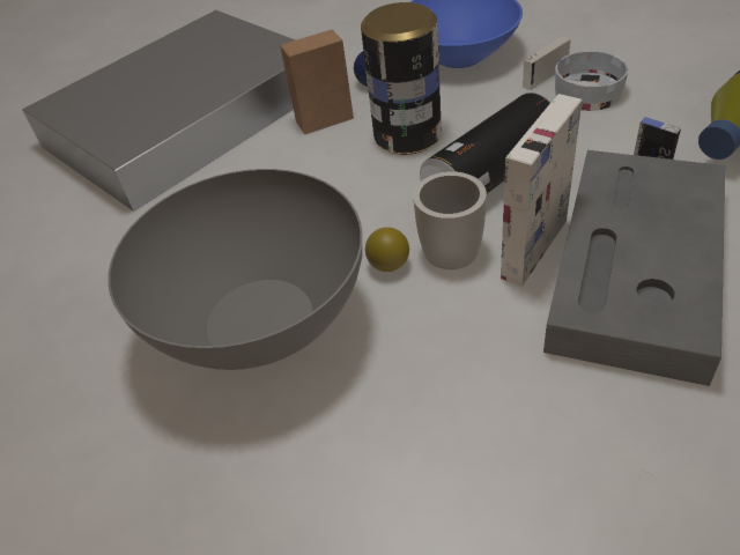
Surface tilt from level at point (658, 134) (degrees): 89
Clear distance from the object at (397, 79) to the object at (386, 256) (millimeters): 127
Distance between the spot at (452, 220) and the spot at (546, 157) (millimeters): 80
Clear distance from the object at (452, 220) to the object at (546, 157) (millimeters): 22
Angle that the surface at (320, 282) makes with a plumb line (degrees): 44
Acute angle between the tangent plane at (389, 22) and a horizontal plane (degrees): 0
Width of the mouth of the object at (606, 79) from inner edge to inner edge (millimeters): 65
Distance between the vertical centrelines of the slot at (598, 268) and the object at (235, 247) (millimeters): 250
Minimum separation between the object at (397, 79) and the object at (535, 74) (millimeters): 108
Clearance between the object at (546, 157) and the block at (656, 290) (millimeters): 5
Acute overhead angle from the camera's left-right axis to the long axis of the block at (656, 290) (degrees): 70
